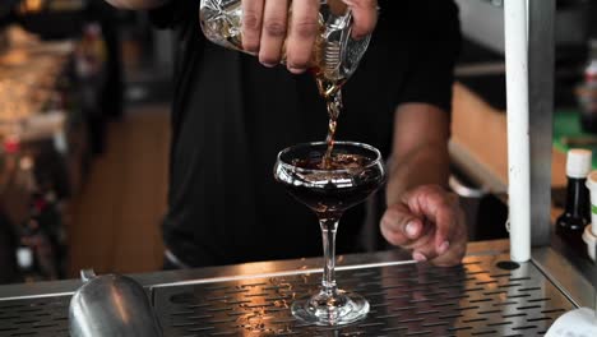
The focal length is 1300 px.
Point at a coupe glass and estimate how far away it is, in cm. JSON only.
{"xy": [329, 213], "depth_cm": 125.1}
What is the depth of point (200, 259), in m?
1.785
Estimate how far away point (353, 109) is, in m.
1.726
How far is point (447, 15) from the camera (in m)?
1.738
